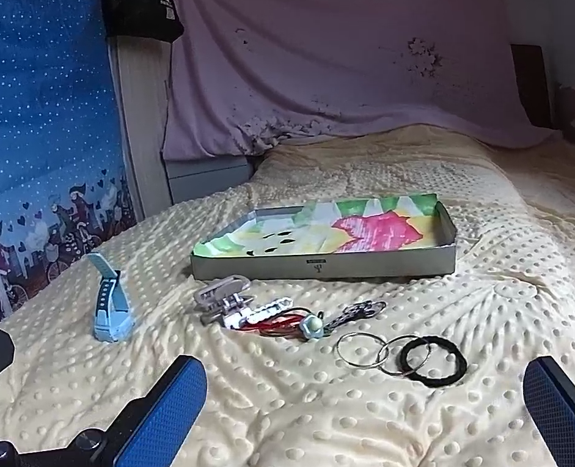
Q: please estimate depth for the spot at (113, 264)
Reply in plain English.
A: The depth of the spot at (113, 264) is 57.1 cm.
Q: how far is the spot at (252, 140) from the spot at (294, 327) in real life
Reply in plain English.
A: Going straight from the spot at (294, 327) to the spot at (252, 140) covers 131.9 cm.
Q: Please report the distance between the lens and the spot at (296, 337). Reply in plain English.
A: The distance from the camera to the spot at (296, 337) is 33.6 cm.
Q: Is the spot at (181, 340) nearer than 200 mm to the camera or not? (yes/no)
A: No.
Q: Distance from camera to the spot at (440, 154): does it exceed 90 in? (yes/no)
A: No.
